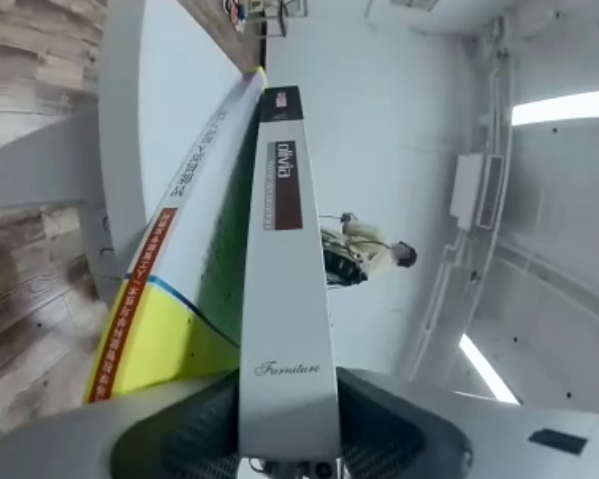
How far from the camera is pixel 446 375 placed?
9.820 feet

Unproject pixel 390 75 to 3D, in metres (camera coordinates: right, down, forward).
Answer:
(1.308, -2.347, 2.965)

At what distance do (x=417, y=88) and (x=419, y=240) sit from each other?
7.593 feet

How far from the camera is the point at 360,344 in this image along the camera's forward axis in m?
4.280

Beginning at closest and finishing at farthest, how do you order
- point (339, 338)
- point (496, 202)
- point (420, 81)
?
point (496, 202), point (420, 81), point (339, 338)

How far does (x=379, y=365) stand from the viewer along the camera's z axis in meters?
4.410

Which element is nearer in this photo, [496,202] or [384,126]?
[496,202]

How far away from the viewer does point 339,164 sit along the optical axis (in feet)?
11.161

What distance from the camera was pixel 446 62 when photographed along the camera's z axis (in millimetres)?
2818

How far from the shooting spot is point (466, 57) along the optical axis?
108.00 inches

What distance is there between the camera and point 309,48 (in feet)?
9.551

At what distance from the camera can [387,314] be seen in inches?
161.03

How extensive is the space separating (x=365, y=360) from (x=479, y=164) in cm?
394.5

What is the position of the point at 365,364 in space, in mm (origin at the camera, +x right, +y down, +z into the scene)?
(1349, 2504, 4407)

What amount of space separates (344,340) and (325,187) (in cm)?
280.4

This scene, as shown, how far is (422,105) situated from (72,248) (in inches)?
159.51

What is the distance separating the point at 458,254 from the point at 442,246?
630mm

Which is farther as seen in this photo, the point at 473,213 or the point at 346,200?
the point at 346,200

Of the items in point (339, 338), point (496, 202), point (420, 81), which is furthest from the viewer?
point (339, 338)

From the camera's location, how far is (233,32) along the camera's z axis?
6.367ft

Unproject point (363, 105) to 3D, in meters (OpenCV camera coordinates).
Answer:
(0.915, -1.903, 3.126)

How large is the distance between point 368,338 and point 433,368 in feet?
4.633
